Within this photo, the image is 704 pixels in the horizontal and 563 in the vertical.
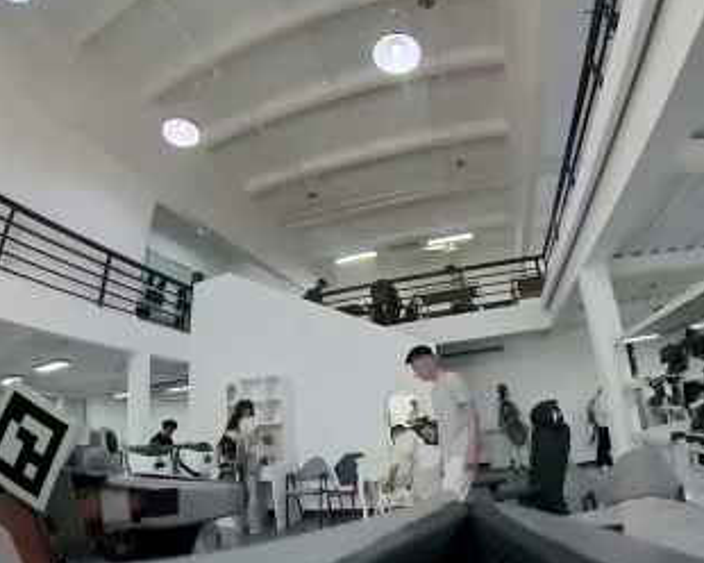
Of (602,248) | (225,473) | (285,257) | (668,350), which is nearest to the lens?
(668,350)

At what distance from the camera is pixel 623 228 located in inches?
83.10

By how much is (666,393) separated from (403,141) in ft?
25.990

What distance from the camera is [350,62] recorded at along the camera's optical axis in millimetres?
5186

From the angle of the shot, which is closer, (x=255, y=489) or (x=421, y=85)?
(x=255, y=489)

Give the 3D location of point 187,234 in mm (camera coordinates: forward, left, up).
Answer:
(7032, 3289, 955)

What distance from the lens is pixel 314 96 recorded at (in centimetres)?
576.1

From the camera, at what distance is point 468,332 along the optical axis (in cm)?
534.7

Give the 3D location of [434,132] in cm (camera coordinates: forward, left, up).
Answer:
(635.8, -145.1, 290.8)

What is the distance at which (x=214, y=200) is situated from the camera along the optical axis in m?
7.072

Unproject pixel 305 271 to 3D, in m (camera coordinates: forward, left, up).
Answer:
(9.343, 1.222, 0.272)

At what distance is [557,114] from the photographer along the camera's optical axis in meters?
4.051

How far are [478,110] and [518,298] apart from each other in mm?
3552

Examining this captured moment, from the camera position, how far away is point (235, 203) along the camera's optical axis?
759.1 cm

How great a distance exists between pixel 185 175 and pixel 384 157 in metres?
3.740

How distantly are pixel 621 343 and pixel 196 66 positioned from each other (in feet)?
22.021

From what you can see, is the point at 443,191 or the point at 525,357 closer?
the point at 525,357

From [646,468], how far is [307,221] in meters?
8.248

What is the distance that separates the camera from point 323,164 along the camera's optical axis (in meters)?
7.073

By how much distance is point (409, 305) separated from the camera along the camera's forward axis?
619.3 cm

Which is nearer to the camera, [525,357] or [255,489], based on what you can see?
[255,489]

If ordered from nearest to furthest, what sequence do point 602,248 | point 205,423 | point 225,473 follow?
point 602,248 → point 225,473 → point 205,423

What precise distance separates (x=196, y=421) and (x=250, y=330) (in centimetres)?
157.7
